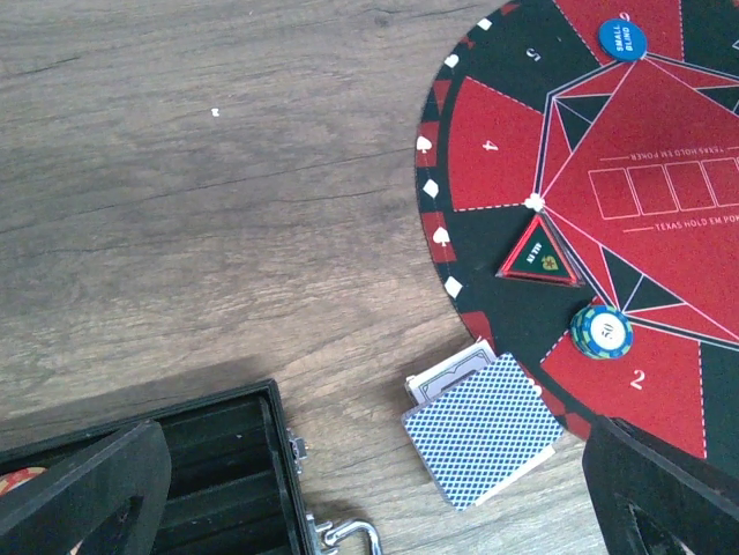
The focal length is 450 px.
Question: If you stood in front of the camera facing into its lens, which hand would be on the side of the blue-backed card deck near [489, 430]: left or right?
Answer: left

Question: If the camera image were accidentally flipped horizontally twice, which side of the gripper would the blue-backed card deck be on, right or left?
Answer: right

